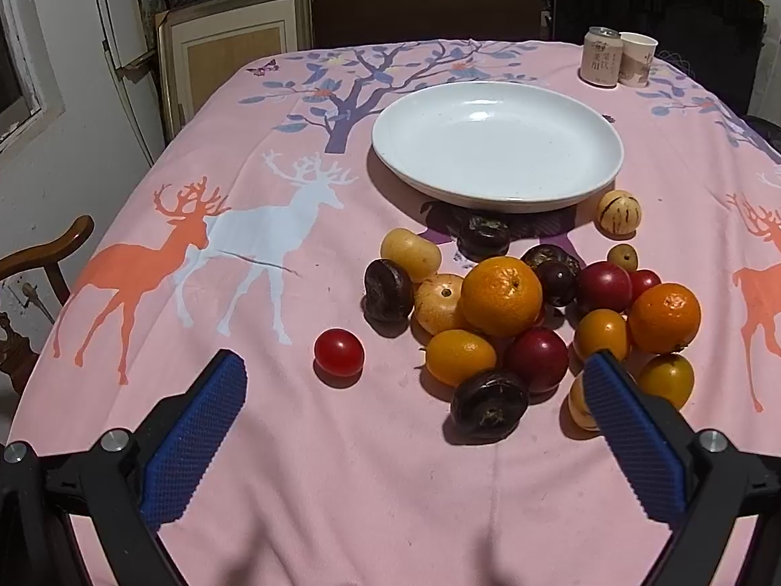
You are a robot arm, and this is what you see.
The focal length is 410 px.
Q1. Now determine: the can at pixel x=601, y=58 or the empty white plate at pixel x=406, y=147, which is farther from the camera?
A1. the can

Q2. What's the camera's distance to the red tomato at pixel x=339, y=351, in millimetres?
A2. 233 mm

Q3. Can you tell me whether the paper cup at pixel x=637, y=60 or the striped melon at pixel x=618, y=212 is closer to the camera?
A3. the striped melon

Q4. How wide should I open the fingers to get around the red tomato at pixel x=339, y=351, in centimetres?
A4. 3.0 cm

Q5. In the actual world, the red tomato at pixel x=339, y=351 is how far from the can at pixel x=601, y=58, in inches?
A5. 22.9 in

